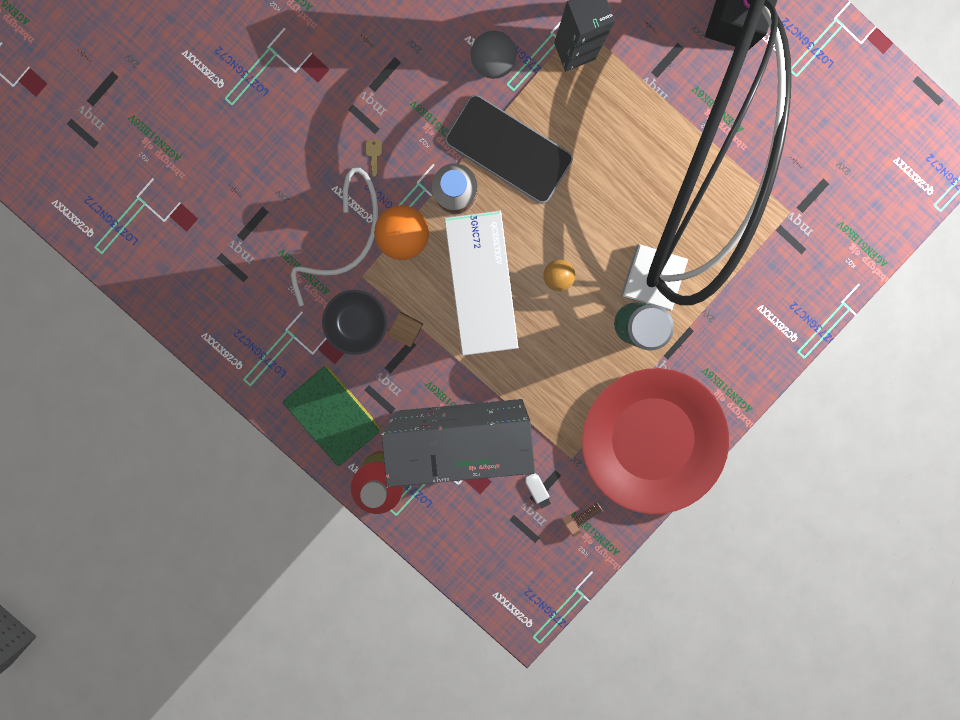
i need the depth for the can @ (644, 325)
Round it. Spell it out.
one hundred twenty-two centimetres
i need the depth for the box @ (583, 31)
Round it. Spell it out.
one hundred thirteen centimetres
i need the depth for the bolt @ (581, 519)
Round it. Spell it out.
one hundred thirty-six centimetres
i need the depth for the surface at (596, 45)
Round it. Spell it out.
one hundred twenty-three centimetres
